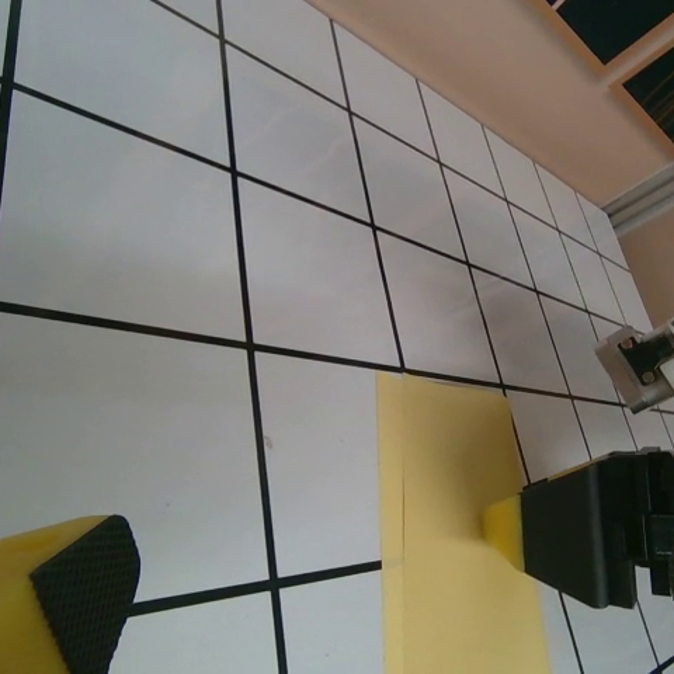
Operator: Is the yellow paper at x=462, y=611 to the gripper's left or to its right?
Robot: Going by the photo, right.
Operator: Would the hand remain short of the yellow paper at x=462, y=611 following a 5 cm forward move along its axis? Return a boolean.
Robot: True
